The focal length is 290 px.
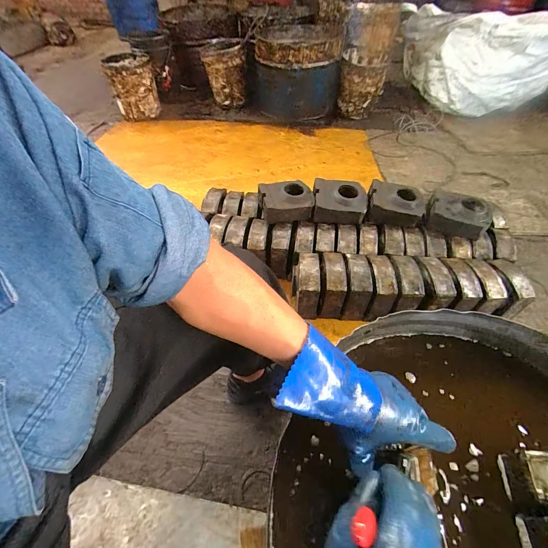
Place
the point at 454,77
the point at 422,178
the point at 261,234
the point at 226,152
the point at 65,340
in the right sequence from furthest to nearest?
1. the point at 454,77
2. the point at 226,152
3. the point at 422,178
4. the point at 261,234
5. the point at 65,340

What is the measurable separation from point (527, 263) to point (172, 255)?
4.823 ft

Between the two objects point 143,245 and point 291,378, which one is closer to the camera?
point 143,245

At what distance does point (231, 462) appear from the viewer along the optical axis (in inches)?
27.93

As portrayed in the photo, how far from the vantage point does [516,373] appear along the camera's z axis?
21.23 inches

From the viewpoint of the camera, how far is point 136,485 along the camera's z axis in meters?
0.678

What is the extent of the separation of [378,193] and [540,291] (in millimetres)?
739

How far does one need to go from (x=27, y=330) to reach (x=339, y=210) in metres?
0.955

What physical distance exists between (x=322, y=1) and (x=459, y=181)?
1.463 metres

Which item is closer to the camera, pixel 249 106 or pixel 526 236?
pixel 526 236

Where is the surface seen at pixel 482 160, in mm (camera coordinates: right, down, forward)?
(1274, -694, 1778)

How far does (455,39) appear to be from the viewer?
190.7 centimetres

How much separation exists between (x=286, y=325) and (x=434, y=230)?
89.9 cm

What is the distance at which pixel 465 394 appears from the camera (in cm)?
51.6

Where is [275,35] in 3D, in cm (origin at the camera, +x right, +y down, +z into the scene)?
(1.0, -183.6, 224.5)

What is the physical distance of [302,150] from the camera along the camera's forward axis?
1900 mm

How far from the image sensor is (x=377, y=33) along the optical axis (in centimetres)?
213.0

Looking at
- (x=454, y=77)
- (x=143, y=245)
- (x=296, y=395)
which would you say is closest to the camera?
(x=143, y=245)

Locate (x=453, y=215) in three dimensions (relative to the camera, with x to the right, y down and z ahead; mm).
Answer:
(610, -198, 991)

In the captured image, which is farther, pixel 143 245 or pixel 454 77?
pixel 454 77

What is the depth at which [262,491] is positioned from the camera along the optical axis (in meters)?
0.667

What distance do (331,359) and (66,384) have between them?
25.5 centimetres

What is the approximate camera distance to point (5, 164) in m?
0.179
